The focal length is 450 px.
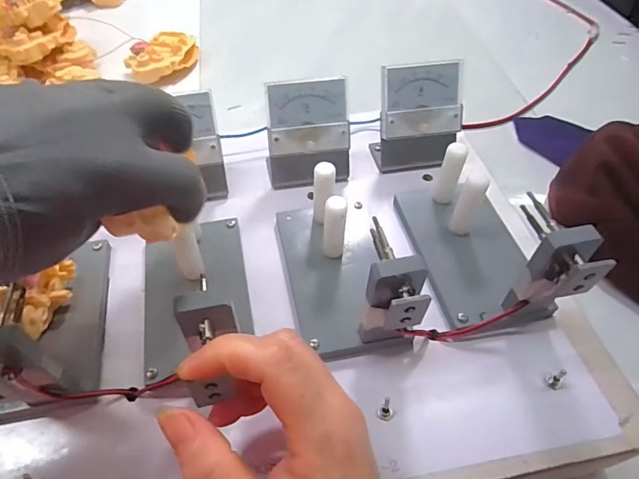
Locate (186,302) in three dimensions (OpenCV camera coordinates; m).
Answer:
(-0.064, 0.030, 0.214)

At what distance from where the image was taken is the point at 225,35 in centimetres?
67.2

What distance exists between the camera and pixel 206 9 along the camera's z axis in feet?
2.344

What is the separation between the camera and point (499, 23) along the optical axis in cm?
68.4

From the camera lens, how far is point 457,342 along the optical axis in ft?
0.974

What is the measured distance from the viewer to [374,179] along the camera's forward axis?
15.33 inches

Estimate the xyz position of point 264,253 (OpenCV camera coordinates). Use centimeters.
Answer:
(-4.1, 1.1, 33.5)

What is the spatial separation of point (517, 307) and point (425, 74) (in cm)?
19.0

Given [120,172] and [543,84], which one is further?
[543,84]

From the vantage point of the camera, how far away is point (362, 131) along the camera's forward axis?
0.425m

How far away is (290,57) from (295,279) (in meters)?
0.447

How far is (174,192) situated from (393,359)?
0.173 m

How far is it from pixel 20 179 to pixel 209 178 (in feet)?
0.713

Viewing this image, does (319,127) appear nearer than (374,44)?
Yes

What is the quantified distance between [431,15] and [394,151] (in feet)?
1.416

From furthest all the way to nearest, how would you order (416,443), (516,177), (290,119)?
(516,177) > (290,119) > (416,443)

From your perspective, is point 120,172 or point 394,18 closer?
point 120,172

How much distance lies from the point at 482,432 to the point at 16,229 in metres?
0.255

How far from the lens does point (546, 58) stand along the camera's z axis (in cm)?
63.4

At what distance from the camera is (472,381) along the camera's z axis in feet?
0.937

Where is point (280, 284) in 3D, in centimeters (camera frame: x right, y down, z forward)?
(-2.8, 3.2, 31.9)

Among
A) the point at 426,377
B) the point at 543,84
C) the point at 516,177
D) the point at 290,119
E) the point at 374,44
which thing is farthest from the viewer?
the point at 374,44

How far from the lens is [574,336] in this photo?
0.305 metres
